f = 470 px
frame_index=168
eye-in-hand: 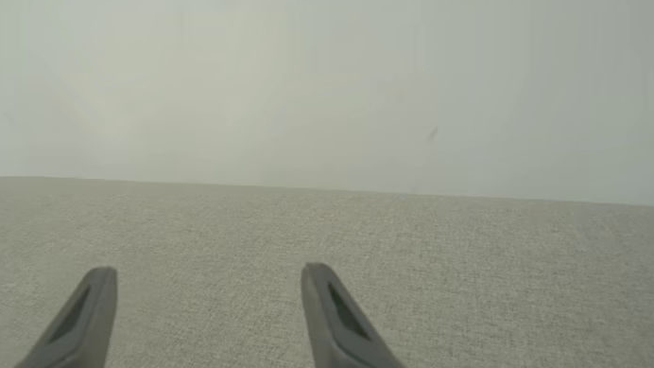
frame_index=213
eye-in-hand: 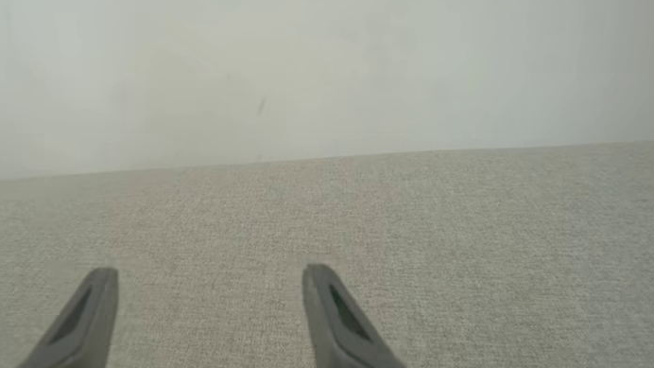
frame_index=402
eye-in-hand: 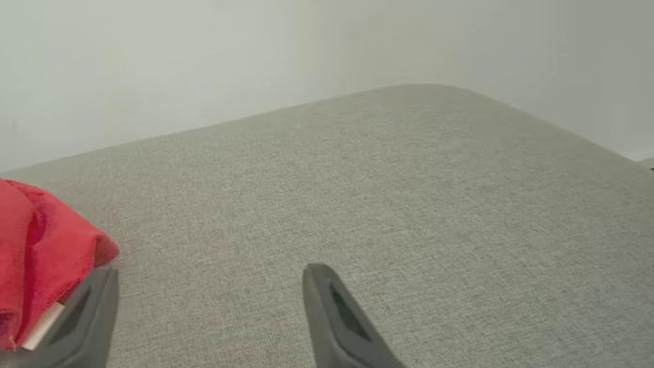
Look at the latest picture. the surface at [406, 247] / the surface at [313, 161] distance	11.5 centimeters
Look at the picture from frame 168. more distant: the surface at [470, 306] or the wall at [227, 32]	the wall at [227, 32]
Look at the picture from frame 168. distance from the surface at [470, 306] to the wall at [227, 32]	41.5 centimeters
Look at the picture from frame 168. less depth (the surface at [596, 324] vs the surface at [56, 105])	the surface at [596, 324]
